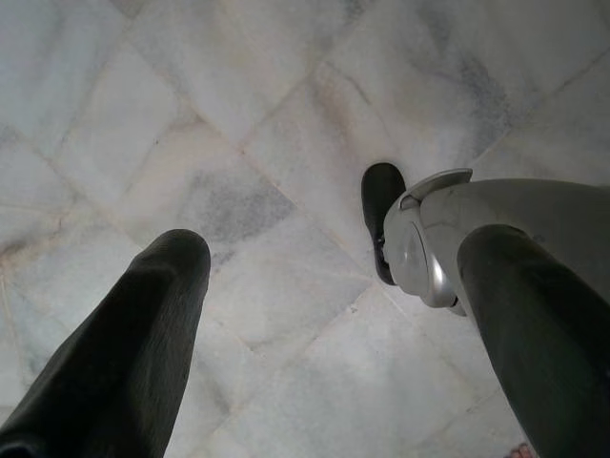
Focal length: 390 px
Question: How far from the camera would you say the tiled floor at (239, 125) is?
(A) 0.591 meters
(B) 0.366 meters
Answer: (A)

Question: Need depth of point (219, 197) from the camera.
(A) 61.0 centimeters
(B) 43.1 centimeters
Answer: (A)

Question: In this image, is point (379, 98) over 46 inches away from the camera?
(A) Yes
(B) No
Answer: (B)

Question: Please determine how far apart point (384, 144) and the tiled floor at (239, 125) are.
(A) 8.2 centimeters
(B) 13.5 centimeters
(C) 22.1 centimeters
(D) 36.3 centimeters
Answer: (C)

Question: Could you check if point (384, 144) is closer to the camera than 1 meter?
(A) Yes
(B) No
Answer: (A)

